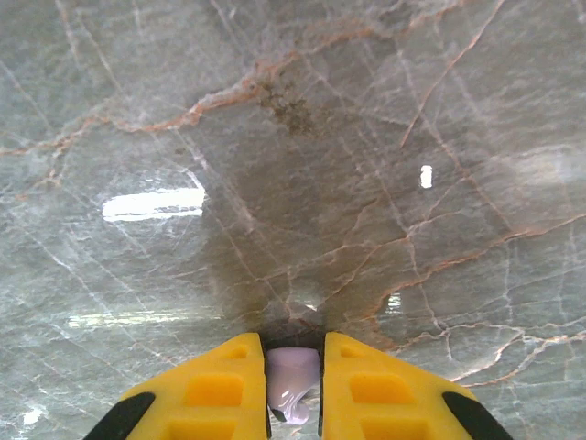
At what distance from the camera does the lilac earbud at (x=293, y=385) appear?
About 90 mm
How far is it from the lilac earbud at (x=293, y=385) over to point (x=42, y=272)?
About 66 mm
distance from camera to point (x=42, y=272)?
About 82 mm
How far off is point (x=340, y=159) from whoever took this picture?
About 65 mm
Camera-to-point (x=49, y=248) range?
About 78 mm
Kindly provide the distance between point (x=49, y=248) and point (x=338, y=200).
About 64 mm
